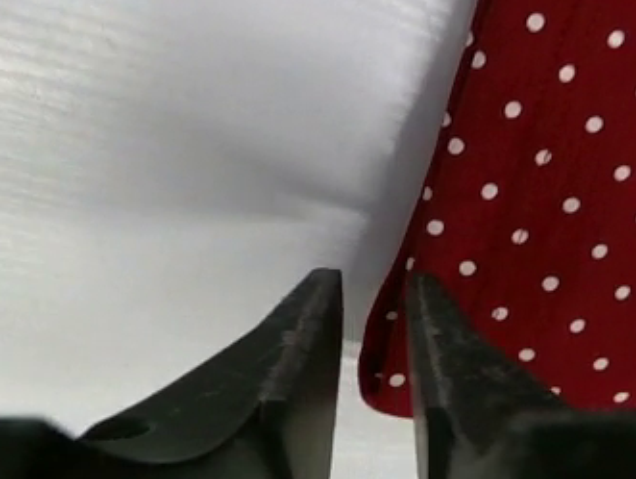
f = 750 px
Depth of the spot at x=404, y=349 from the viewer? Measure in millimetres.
179 mm.
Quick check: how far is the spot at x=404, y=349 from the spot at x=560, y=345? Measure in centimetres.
3.9 cm.
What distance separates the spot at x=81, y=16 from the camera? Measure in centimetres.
13.9 cm.
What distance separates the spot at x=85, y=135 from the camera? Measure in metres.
0.151 m.
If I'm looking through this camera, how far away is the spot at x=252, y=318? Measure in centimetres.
17.7 cm.
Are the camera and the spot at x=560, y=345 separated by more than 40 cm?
No.
